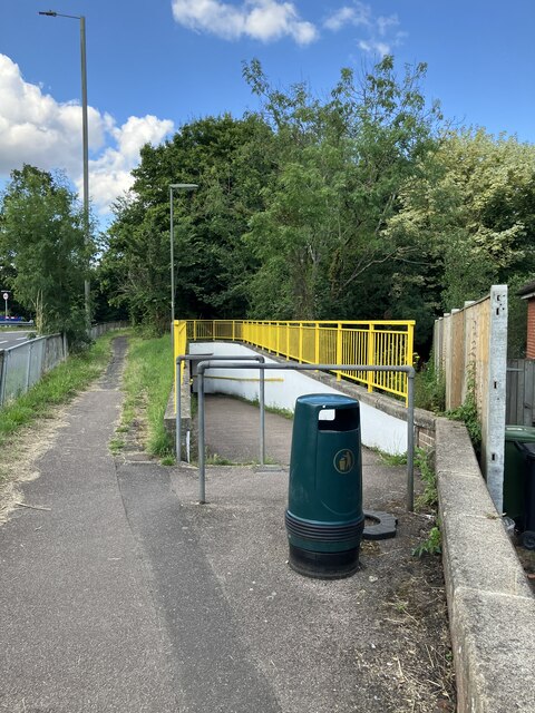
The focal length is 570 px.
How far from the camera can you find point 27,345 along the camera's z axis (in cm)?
1109

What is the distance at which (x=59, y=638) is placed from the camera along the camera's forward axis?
276cm

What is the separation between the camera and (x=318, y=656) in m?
2.61

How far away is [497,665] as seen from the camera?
1945 millimetres

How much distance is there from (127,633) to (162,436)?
3.88 m

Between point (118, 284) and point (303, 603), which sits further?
point (118, 284)

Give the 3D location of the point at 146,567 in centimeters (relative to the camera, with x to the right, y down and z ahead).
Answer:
(-76, 132, 355)

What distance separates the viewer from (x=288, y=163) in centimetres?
2058

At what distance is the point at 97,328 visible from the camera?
1777 inches

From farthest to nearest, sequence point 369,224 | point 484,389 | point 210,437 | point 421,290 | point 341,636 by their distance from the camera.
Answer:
point 421,290 → point 369,224 → point 210,437 → point 484,389 → point 341,636

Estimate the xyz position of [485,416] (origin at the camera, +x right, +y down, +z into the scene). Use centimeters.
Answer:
(187, 51, 489)

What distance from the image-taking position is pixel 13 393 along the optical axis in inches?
384

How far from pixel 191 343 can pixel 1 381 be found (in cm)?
1623

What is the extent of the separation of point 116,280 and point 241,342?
16375mm

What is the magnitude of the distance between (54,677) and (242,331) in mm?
22450

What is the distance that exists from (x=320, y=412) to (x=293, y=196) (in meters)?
16.5

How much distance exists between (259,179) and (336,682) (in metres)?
27.3

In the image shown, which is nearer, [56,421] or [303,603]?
[303,603]

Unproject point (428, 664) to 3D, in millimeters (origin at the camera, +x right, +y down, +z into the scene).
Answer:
(722, 1381, 2545)

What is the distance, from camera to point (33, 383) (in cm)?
1170

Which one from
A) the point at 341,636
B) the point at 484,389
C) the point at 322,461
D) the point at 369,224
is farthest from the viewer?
the point at 369,224

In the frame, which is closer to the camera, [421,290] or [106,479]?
[106,479]

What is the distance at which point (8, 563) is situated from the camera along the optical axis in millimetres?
3621
